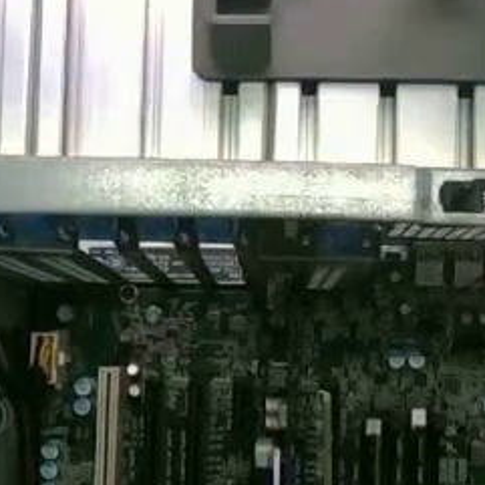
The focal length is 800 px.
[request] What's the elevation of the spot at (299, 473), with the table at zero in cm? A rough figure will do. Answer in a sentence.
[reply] It's 2 cm up.
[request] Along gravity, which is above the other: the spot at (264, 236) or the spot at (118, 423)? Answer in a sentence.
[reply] The spot at (264, 236) is higher.
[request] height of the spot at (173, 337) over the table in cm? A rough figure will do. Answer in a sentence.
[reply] Its height is 2 cm.
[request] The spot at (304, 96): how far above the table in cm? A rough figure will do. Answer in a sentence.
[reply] It's 0 cm up.
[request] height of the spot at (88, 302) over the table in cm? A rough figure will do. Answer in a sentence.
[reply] Its height is 2 cm.
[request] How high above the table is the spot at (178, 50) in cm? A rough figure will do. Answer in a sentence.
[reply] Its height is 0 cm.
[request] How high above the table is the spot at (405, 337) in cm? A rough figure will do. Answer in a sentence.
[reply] It's 2 cm up.
